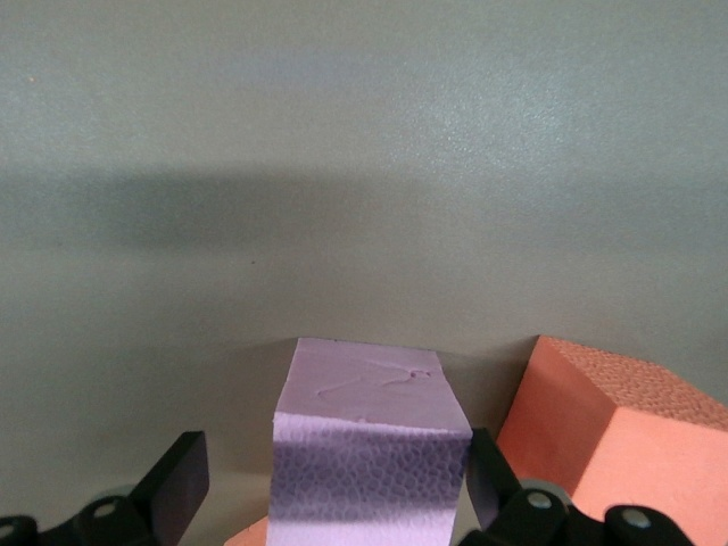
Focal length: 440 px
Question: Across and up/down, how far is the purple block seen at <372, 429> from where the TCP is pointing?
Answer: Right 1.2 cm; up 1.7 cm

Question: how much sideways and how much vertical for the gripper to target the orange block seen at <605, 425>
Answer: Right 8.8 cm; up 1.3 cm

